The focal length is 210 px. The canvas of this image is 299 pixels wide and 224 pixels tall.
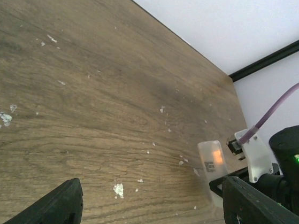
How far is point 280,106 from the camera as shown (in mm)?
764

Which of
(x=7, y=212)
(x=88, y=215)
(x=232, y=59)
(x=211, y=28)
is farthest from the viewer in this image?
(x=232, y=59)

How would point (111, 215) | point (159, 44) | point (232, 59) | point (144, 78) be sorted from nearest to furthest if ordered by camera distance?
point (111, 215) → point (144, 78) → point (159, 44) → point (232, 59)

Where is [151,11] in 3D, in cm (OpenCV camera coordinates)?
(0.4, -28.4, 59.0)

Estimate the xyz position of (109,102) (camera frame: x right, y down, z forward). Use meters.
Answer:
(-0.064, -0.015, 0.336)

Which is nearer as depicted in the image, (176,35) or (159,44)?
(159,44)

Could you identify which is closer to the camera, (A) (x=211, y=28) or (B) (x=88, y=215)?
(B) (x=88, y=215)

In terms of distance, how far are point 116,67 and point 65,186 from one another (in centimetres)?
32.2

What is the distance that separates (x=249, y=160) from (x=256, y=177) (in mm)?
26

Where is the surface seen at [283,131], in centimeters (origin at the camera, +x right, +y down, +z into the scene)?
(17.0, 2.5, 26.3)

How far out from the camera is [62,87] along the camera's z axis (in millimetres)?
284

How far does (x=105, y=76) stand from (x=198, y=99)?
0.308 metres

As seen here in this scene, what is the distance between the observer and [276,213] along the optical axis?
63mm

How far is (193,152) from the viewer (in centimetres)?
45.6

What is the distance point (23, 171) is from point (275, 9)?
76.2 centimetres

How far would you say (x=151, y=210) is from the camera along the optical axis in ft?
1.024

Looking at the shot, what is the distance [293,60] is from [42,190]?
904 mm

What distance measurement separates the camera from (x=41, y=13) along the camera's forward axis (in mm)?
307

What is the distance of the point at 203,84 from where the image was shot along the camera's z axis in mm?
646

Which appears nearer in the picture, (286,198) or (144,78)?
(286,198)

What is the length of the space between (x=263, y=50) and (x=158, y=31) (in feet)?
1.569

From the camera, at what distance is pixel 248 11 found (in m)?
0.629

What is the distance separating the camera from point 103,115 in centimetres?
31.6
